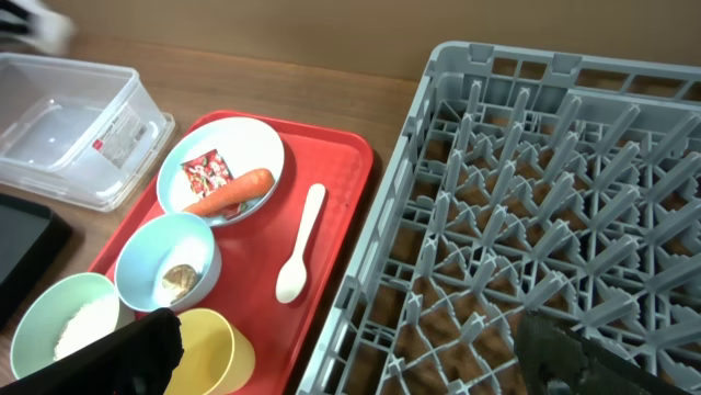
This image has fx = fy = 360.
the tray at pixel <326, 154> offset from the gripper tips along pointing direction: 40.8 cm
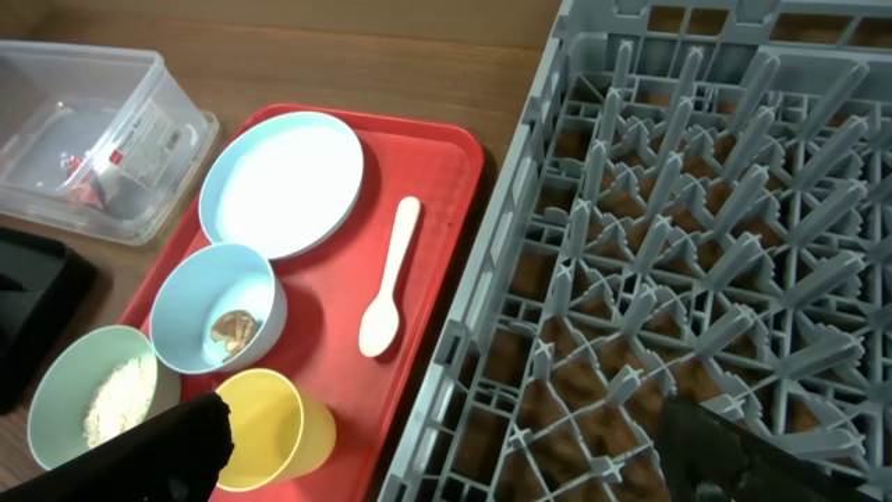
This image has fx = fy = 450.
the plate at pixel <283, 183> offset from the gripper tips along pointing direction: 40.0 cm
